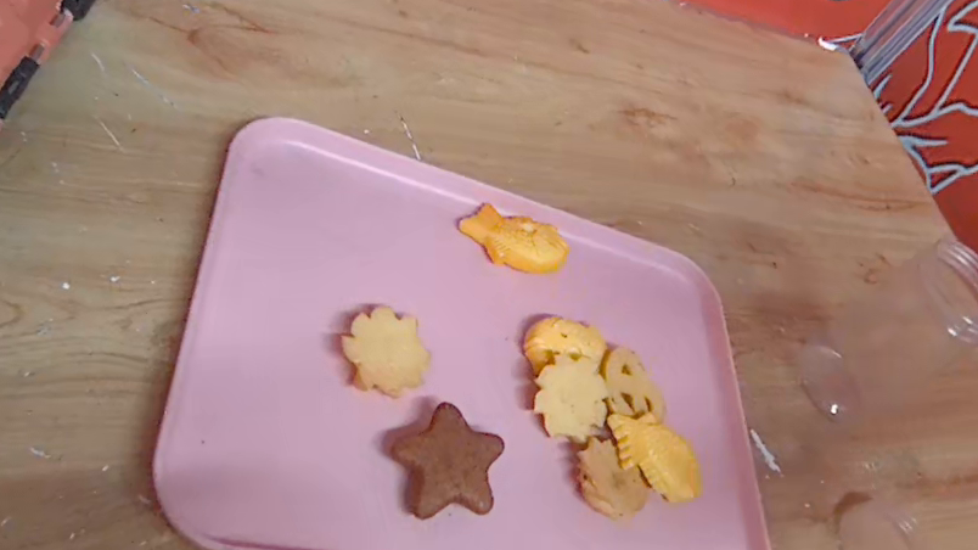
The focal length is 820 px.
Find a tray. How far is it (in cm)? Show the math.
Location: (293, 257)
Edges: (187, 319), (751, 453)
Apparent size = √((751 − 187)² + (453 − 319)²) = 580 px
Real size ≈ 31.1 cm
Distance = focal length × real size ÷ apparent size = 820 × 31.1 ÷ 580 = 44.0 cm
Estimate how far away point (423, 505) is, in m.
0.355
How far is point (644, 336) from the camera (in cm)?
50.0
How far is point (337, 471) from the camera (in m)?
0.357
